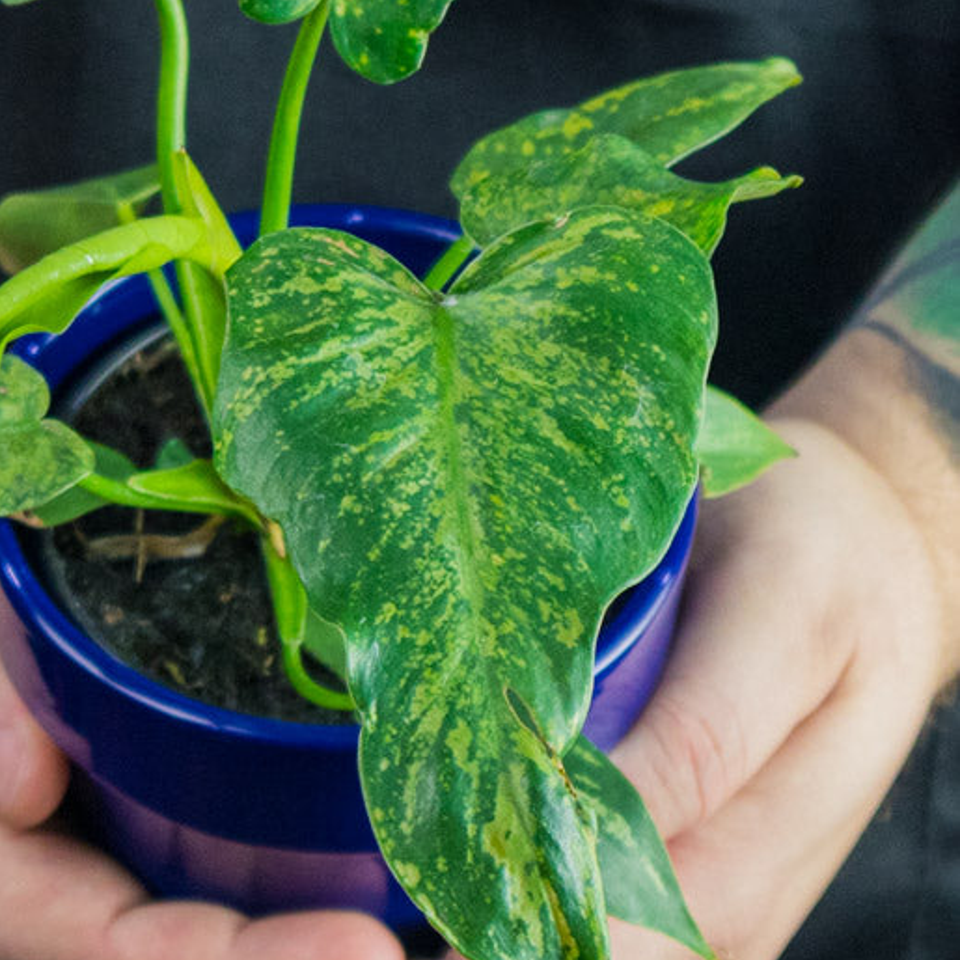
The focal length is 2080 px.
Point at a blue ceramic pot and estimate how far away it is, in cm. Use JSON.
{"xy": [230, 761], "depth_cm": 37.6}
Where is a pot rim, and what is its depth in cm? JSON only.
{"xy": [204, 713], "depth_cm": 37.1}
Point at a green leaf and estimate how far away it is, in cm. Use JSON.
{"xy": [478, 539], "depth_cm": 30.1}
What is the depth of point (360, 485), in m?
0.30
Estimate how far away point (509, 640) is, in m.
0.30
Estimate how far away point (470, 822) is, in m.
0.29
